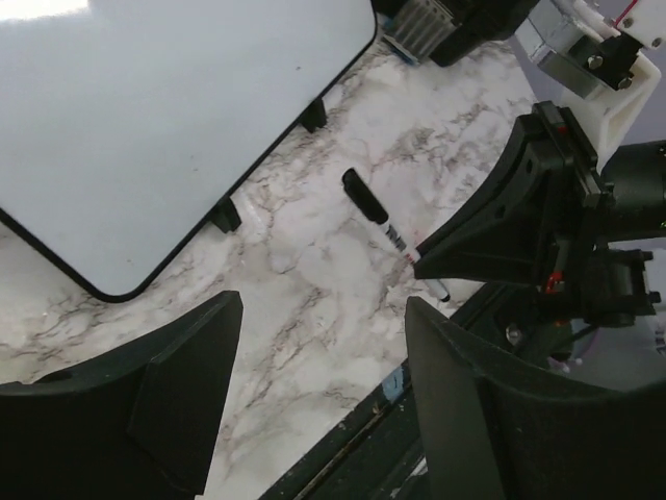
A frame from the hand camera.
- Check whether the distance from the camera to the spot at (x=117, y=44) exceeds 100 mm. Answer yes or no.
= yes
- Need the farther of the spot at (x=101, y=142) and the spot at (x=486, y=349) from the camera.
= spot at (x=101, y=142)
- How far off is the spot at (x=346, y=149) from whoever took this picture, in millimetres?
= 457
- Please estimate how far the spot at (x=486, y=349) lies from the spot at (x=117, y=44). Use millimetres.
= 281
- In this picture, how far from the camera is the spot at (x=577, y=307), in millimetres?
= 509
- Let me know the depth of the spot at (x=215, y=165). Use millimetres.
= 328
